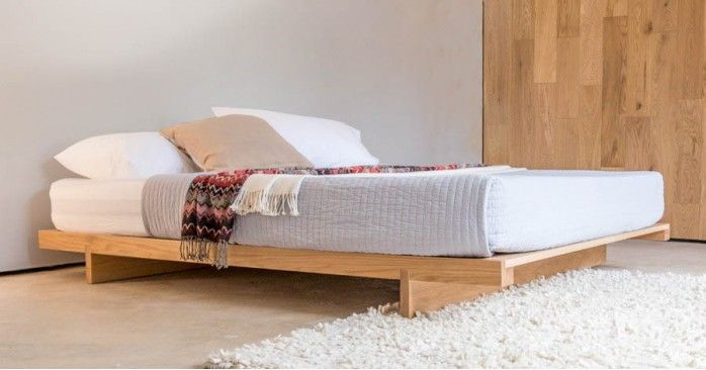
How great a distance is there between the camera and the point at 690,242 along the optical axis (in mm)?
5180

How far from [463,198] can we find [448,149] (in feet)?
12.1

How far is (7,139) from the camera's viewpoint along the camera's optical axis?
149 inches

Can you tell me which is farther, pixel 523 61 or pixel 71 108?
pixel 523 61

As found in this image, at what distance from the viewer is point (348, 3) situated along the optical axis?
18.1 feet

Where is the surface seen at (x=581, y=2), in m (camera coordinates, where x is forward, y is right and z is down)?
(5.55, 1.46, -1.17)

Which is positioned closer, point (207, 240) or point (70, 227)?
point (207, 240)

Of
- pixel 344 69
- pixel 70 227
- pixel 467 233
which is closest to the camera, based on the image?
pixel 467 233

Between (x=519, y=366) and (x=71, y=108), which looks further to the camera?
(x=71, y=108)

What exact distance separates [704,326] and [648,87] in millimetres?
3101

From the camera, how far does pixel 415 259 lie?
2.62 m

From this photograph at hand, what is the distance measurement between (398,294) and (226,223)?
681 mm

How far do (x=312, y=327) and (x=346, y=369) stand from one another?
59 centimetres

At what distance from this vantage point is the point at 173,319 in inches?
108

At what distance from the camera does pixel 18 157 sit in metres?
3.83

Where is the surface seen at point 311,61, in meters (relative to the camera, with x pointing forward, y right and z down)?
(5.28, -0.26, -0.75)

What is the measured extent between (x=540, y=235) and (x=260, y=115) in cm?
192

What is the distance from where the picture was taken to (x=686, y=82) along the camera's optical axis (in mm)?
5156

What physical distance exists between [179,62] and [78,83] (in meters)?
0.61

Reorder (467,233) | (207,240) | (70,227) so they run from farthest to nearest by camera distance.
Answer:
(70,227) → (207,240) → (467,233)

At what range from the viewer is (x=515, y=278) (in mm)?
3182

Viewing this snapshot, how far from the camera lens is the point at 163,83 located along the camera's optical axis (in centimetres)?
443

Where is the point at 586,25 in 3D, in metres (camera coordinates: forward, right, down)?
(5.54, 1.49, -1.02)
